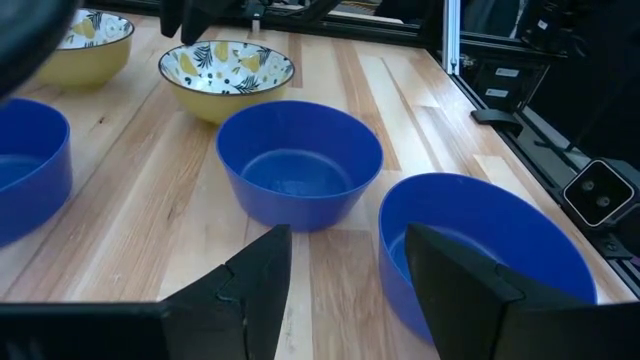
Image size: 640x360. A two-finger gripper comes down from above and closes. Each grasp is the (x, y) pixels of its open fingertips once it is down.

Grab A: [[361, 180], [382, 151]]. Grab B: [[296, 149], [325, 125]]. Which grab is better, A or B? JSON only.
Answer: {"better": "B", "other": "slips"}

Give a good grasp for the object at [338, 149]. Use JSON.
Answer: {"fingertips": [[342, 181], [395, 195]]}

